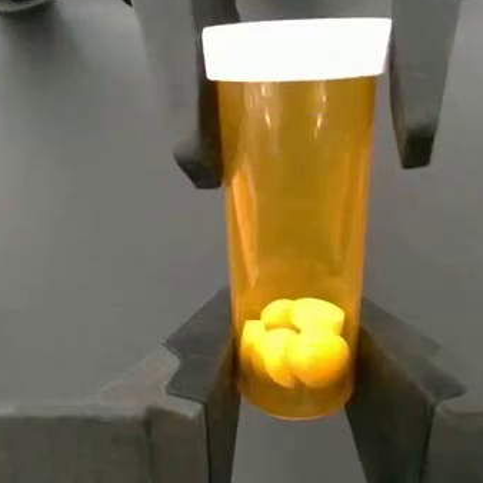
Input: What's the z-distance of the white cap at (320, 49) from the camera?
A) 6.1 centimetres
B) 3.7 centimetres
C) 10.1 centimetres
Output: A
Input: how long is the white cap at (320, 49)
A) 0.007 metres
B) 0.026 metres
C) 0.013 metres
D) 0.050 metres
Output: B
